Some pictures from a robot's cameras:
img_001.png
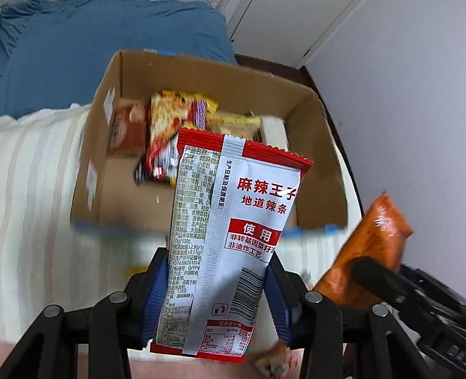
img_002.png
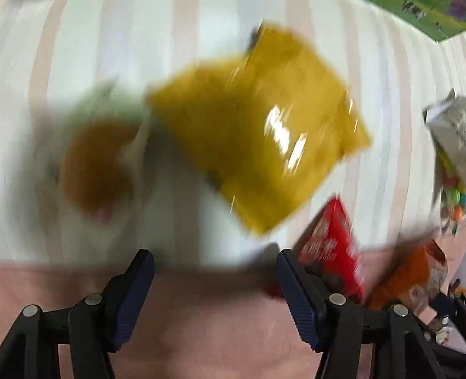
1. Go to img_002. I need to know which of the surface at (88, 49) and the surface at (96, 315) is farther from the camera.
surface at (88, 49)
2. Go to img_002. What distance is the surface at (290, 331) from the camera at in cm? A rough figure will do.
14
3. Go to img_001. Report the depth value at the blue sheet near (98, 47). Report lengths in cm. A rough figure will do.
73
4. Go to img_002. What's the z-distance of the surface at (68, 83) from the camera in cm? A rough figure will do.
9
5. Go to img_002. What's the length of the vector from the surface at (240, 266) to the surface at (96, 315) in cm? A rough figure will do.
8
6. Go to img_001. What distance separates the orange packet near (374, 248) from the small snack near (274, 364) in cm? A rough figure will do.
31
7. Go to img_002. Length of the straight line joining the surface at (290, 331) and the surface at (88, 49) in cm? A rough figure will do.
22
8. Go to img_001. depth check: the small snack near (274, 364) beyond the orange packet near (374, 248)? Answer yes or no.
yes
